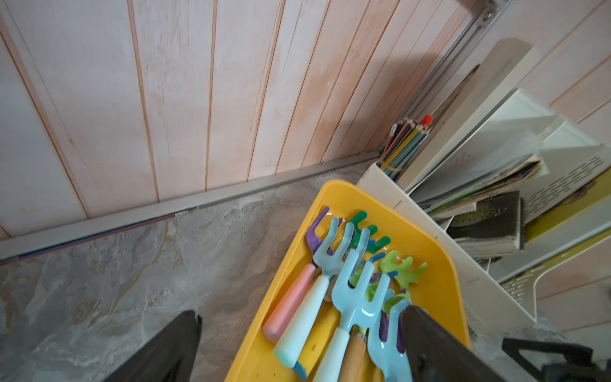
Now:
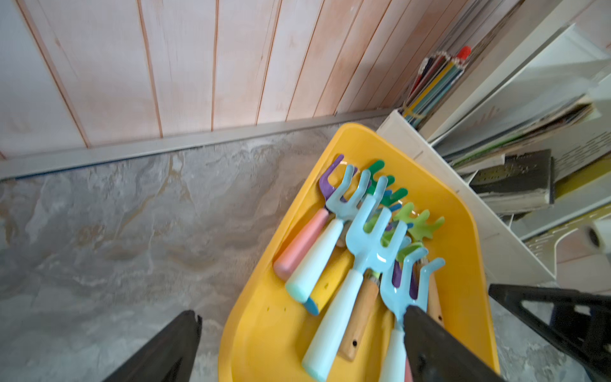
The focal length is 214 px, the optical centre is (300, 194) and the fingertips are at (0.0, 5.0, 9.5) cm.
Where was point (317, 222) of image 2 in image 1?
[304, 278]
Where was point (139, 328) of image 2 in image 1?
out of view
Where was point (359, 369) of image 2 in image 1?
out of view
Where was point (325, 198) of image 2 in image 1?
[312, 252]
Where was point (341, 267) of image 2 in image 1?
[328, 325]
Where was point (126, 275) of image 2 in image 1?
[118, 351]
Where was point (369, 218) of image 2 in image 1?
[354, 271]
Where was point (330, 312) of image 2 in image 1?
[318, 375]
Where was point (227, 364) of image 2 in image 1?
out of view
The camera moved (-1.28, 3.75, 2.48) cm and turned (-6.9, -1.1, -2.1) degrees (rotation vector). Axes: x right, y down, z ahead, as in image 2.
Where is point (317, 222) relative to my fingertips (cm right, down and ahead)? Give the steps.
Match in image 1: (304, 278)
Lens distortion: small, but non-square pixels can throw off triangulation
Estimated depth ≈ 27.2 cm
Right of the camera ≈ 2.1 cm
Down from the camera ≈ 3.3 cm
From the fingertips = (right, down, depth) - fingertips = (2.1, 3.3, 27.2) - (0.0, 5.0, 9.5) = (2.1, -1.7, 17.7) cm
Between the fingers? no
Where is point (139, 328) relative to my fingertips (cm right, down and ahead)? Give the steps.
Match in image 1: out of view, so can't triangulate
Estimated depth ≈ 17.7 cm
Right of the camera ≈ -13.4 cm
Down from the camera ≈ 10.4 cm
From the fingertips = (right, down, depth) - fingertips = (-13.4, 10.4, 17.7) - (0.0, 5.0, 9.5) = (-13.4, 5.4, 8.2) cm
Between the fingers? no
